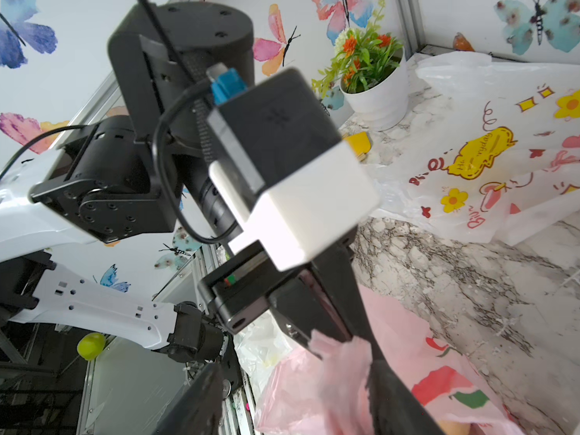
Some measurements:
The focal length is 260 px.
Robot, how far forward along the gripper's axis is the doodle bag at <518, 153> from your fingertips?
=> 27.5 centimeters
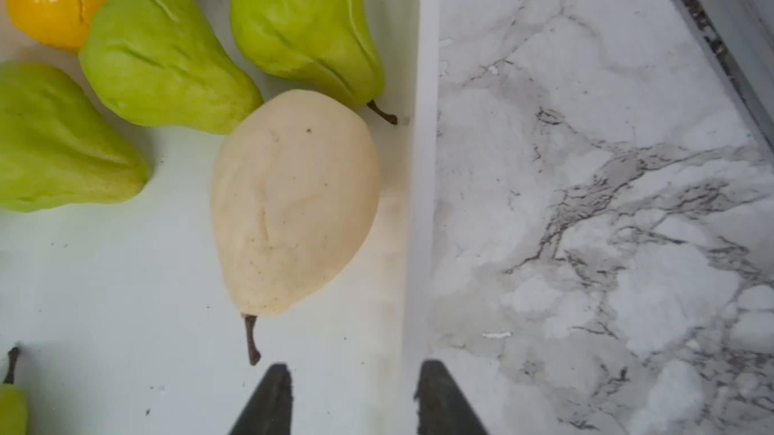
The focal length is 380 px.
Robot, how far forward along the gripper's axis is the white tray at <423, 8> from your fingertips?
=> 9.5 centimeters
